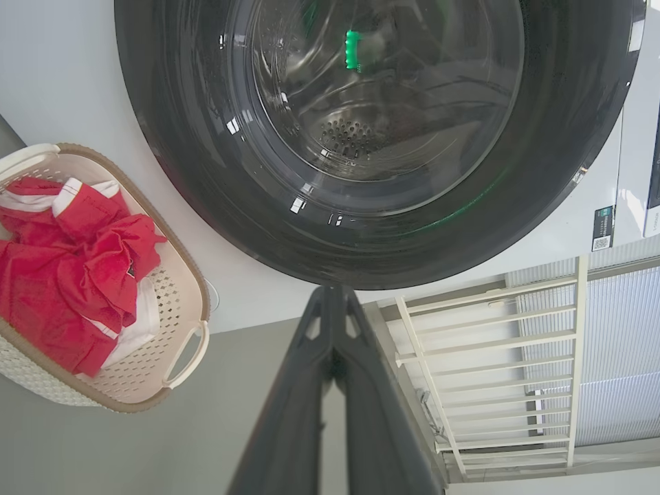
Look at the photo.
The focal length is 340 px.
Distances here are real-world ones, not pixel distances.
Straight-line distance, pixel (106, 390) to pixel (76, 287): 163 mm.
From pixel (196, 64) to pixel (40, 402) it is 443 mm.
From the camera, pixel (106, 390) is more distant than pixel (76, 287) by 64 mm.
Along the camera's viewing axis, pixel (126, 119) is 435 mm out.
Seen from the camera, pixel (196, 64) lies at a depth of 376 mm.
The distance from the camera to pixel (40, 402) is 384 mm.
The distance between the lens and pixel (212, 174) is 430 mm.
